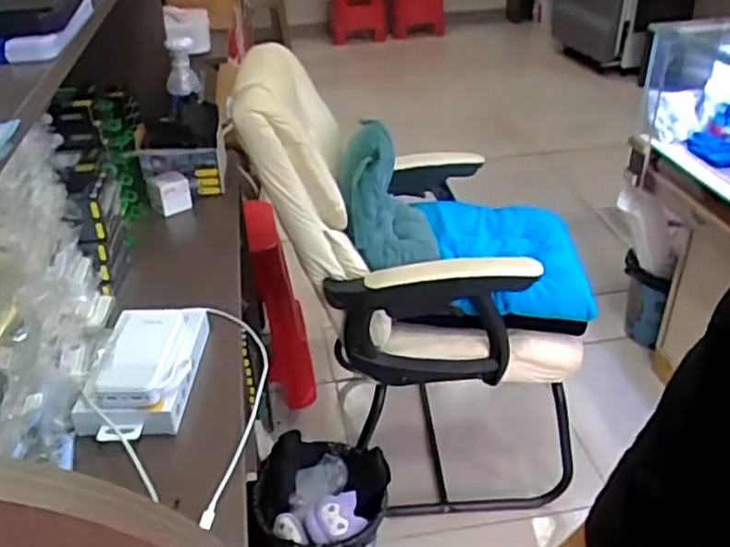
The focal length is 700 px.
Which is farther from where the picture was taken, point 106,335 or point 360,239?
point 360,239

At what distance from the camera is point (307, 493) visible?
133.1 centimetres

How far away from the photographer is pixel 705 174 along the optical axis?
1.654 m

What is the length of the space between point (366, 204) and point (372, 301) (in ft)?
0.644

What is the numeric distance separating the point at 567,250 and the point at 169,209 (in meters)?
0.879

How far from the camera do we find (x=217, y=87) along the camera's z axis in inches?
78.22

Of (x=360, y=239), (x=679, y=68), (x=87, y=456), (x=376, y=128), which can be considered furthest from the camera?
(x=679, y=68)

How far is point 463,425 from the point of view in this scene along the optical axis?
76.05 inches

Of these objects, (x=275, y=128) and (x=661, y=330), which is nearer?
(x=275, y=128)

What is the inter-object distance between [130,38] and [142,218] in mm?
293

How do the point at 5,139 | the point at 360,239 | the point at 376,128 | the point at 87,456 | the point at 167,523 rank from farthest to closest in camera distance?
1. the point at 376,128
2. the point at 360,239
3. the point at 87,456
4. the point at 5,139
5. the point at 167,523

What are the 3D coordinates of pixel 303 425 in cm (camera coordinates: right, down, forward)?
(-16.6, 41.3, 188.7)

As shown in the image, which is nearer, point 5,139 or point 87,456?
point 5,139

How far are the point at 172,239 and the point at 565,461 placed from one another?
0.956 meters

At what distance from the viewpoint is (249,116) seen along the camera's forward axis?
110.3cm

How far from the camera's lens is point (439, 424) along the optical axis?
1.928 meters

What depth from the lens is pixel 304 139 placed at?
118.2 centimetres

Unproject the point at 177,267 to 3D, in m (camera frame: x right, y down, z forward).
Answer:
(-0.338, -0.011, 1.252)

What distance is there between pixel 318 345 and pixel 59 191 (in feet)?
4.530

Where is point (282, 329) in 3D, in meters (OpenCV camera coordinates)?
(-0.218, 0.148, 1.837)

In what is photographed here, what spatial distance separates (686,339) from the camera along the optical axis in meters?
1.817

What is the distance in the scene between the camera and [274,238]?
172.2 centimetres

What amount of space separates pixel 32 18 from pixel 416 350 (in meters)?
0.976
